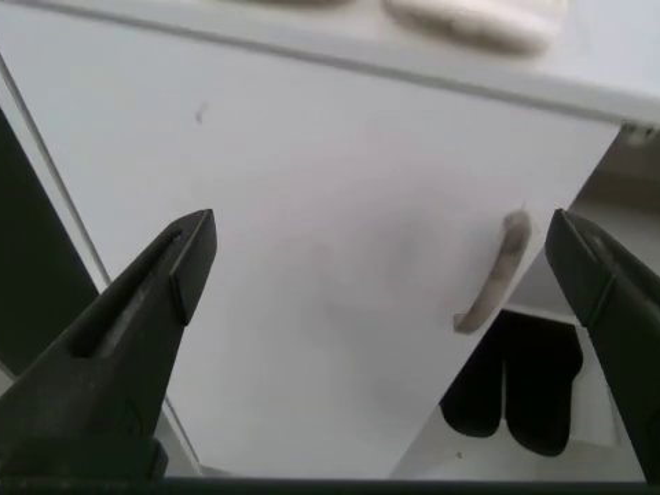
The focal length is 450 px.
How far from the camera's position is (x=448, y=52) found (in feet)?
0.59

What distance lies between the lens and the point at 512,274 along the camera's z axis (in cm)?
25.9

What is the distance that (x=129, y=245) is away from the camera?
33.3cm

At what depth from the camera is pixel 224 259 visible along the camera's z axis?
325mm

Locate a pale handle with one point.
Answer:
(494, 275)

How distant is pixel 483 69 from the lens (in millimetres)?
181

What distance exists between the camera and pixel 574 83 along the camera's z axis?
178mm

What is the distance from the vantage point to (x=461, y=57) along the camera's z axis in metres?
0.18
